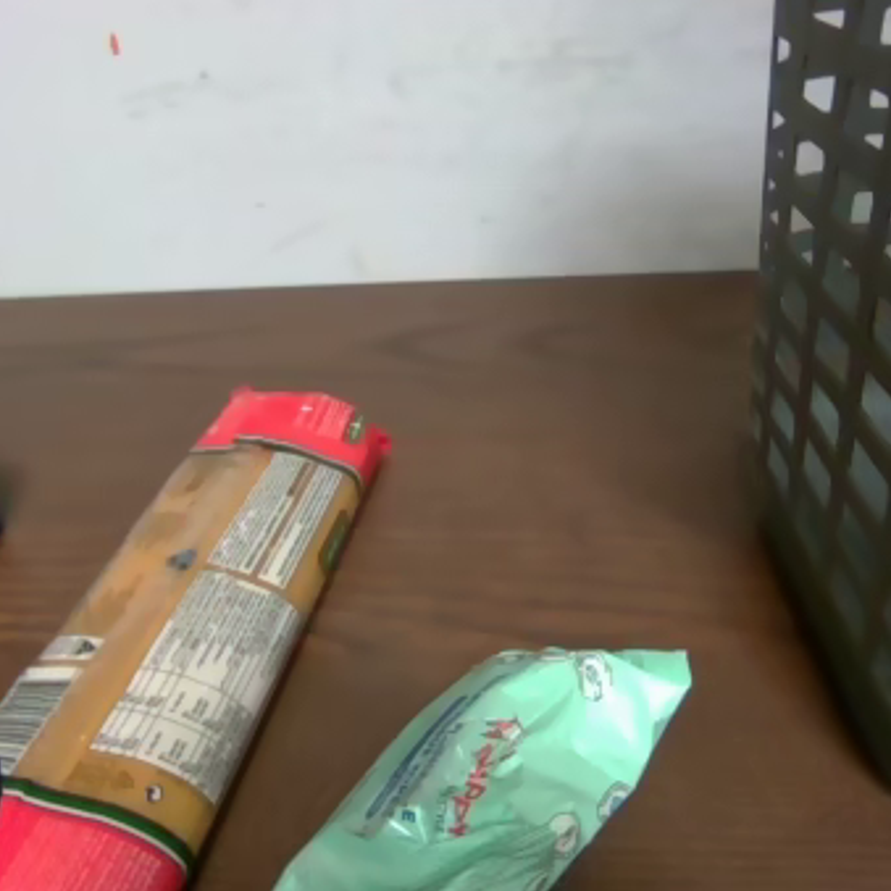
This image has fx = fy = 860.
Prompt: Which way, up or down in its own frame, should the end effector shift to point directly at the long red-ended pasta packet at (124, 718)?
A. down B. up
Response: A. down

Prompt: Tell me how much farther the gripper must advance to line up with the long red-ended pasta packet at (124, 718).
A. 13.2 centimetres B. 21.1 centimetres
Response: A. 13.2 centimetres

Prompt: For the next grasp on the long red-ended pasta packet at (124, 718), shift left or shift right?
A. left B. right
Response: A. left

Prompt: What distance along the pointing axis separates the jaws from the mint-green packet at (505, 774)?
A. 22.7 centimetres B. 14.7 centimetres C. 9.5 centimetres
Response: C. 9.5 centimetres

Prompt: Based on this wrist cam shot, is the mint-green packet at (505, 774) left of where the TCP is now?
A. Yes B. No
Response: B. No

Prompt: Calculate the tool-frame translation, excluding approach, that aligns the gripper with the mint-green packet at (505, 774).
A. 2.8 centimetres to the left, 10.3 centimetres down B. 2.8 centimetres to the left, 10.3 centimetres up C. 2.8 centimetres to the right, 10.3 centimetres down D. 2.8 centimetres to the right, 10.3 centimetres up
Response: C. 2.8 centimetres to the right, 10.3 centimetres down

